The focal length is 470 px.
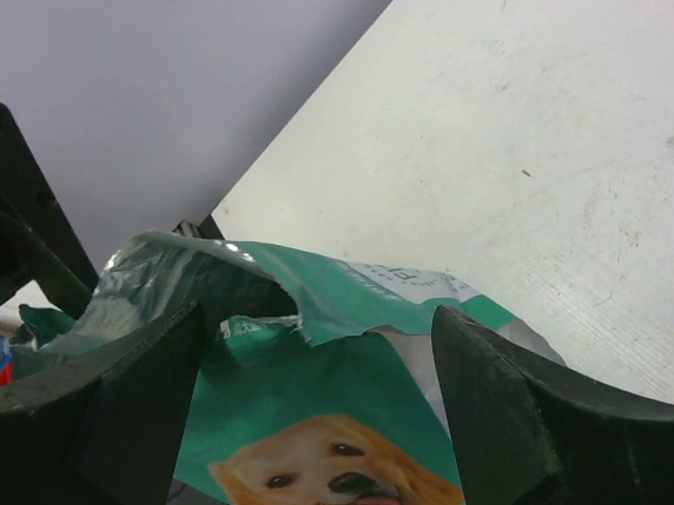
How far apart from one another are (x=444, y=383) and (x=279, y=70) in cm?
73.1

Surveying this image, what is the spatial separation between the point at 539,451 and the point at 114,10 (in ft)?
2.342

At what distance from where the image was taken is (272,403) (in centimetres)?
15.7

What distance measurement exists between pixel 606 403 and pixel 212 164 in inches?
31.49

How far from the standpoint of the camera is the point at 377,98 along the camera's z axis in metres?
0.671

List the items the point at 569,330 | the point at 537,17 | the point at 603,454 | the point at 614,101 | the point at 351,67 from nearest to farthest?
1. the point at 603,454
2. the point at 569,330
3. the point at 614,101
4. the point at 537,17
5. the point at 351,67

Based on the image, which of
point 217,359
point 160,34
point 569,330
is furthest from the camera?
point 160,34

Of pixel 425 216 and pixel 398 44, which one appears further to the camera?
pixel 398 44

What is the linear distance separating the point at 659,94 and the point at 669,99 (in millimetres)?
11

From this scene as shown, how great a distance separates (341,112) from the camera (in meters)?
0.707

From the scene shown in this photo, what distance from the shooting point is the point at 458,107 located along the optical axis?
0.579 metres

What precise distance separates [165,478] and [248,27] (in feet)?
2.356

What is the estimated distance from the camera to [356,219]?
1.999 ft

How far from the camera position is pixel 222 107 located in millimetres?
756

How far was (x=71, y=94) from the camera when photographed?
2.080ft

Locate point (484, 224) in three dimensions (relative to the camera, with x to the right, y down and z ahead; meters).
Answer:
(0.159, -0.030, 0.502)

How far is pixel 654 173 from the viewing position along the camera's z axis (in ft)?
1.391

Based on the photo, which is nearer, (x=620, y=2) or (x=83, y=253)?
(x=83, y=253)

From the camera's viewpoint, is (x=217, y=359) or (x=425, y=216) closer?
(x=217, y=359)

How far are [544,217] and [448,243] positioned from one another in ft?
0.336

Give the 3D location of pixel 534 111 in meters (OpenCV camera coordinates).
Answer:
(0.219, -0.157, 0.517)

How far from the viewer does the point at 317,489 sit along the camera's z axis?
189 millimetres

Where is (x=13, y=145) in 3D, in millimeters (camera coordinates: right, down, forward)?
(-132, -44, 185)
